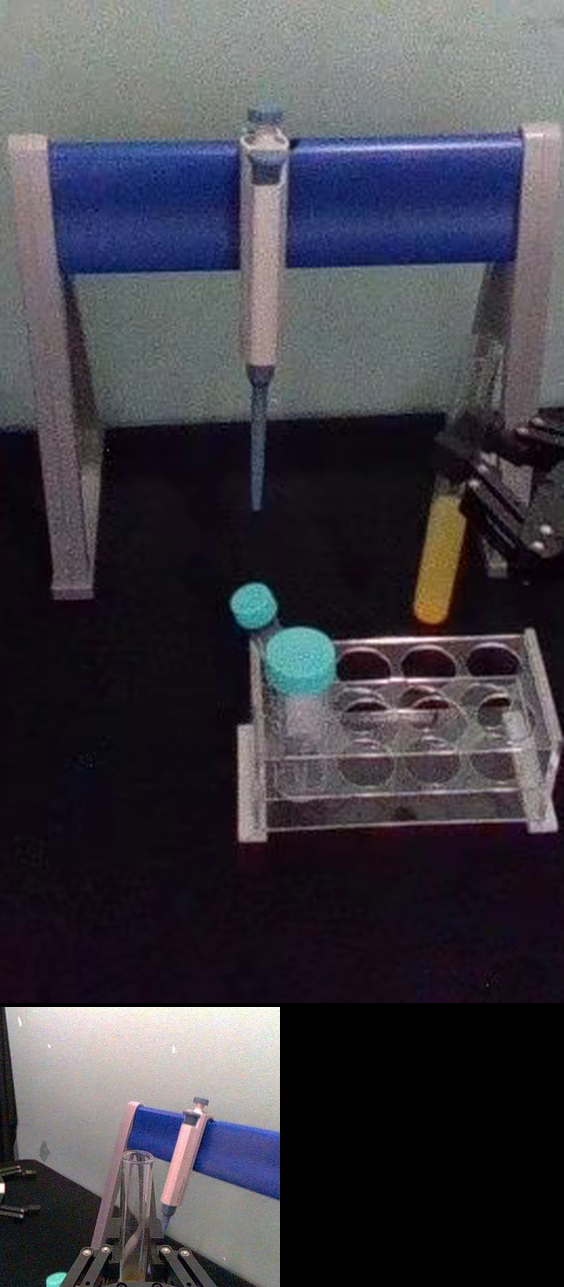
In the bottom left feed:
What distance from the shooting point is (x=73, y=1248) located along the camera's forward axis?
0.499 meters

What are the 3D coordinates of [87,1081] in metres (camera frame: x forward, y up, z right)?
(0.673, 0.163, -0.131)

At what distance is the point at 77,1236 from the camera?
535 mm

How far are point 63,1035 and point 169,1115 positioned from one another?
47.5cm

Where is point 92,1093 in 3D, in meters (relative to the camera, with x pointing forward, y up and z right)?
(0.668, 0.132, -0.118)

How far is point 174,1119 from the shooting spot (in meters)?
0.381

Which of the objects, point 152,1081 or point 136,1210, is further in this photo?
point 152,1081

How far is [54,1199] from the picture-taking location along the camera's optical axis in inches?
26.33

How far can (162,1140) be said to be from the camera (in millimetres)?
391

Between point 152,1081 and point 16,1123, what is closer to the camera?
point 152,1081

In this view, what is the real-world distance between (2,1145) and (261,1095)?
2.980ft

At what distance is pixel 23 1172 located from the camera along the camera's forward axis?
1.486 ft

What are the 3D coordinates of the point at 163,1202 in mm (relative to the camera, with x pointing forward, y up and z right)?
(342, -69, 28)

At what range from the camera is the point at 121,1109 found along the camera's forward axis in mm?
608

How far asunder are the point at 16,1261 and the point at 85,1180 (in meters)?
0.317

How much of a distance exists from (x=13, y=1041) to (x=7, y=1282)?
2.617 feet

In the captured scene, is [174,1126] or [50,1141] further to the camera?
[50,1141]

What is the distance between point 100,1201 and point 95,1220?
8.9 centimetres

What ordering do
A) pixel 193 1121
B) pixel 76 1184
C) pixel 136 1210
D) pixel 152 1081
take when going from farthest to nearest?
pixel 76 1184
pixel 152 1081
pixel 193 1121
pixel 136 1210

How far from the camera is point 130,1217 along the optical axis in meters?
0.138

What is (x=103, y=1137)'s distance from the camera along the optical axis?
2.178 feet

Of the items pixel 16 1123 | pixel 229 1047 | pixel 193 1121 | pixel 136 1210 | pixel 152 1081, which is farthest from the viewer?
pixel 16 1123

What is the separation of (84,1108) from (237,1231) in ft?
1.486
